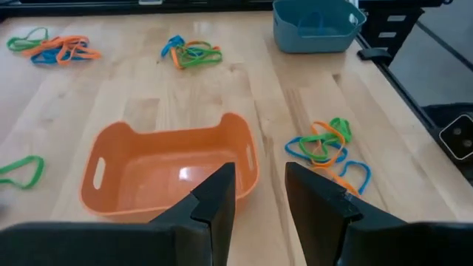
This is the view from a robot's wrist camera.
Input: does the orange basket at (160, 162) fall within 43 centimeters of gripper tips
(yes/no)
Output: Yes
